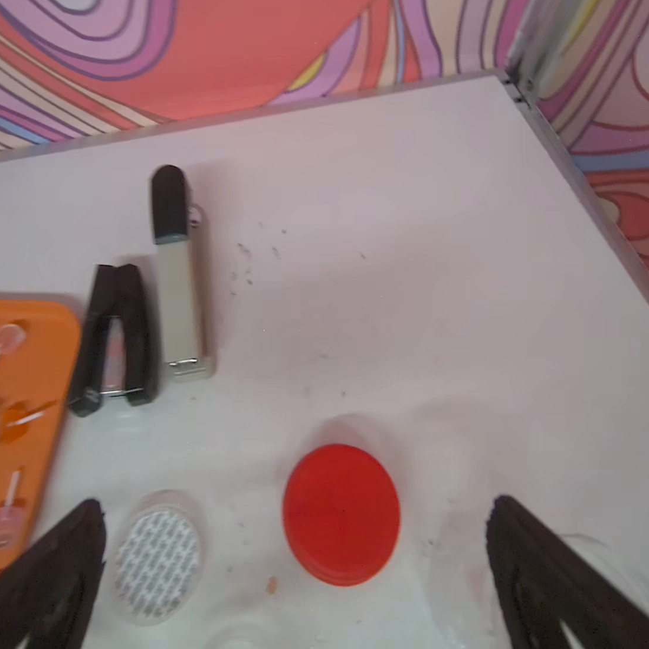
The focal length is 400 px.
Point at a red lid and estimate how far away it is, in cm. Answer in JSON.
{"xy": [340, 513], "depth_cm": 22.2}
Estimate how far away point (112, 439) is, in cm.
27.4
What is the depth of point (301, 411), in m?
0.28
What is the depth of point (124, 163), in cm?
39.6
